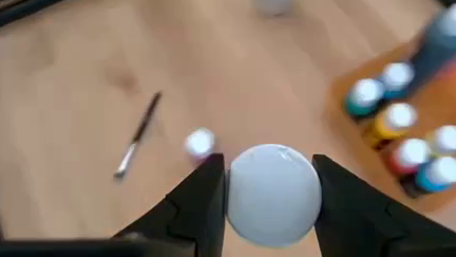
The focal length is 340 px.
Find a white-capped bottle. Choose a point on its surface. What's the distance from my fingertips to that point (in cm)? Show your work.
Where the fingertips would meet: at (271, 170), depth ≈ 10.9 cm
White-capped bottle: at (271, 191), depth ≈ 9.3 cm
Forward = object depth - fingertip depth = 9.3 - 10.9 = -1.6 cm
Right of the fingertips ≈ -0.1 cm
Down from the fingertips ≈ 0.3 cm
Distance = √(forward² + right² + down²) = √((-1.6)² + (-0.1)² + 0.3²) = 1.6 cm
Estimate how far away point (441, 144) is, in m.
0.36
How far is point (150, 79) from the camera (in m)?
0.51
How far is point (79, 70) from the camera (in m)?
0.51
